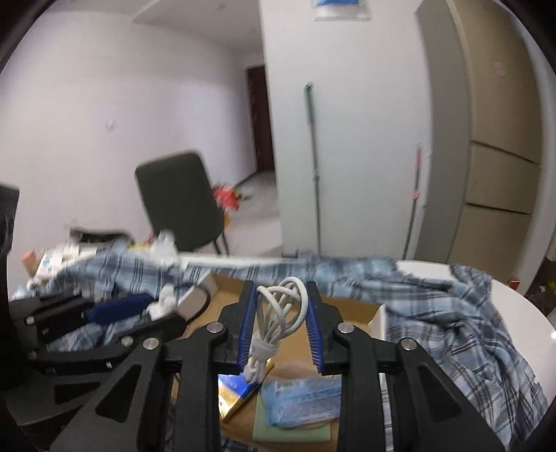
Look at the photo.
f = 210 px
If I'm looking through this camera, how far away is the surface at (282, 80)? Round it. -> 101 centimeters
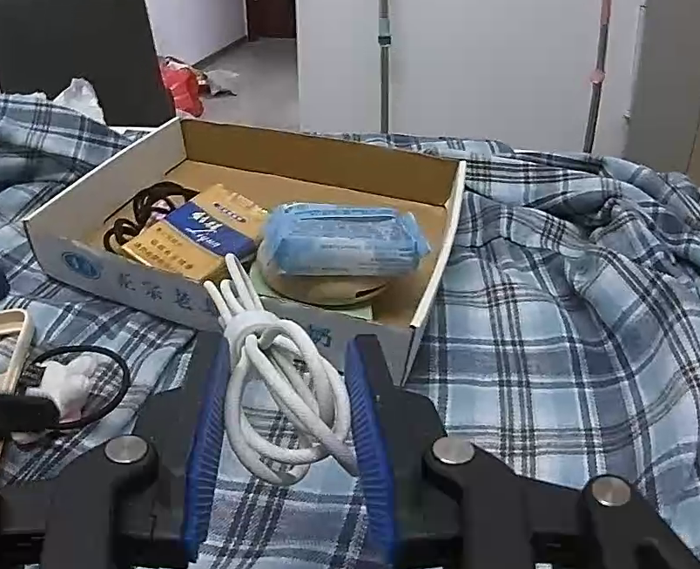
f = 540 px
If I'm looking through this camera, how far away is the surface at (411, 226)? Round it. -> 28 centimeters
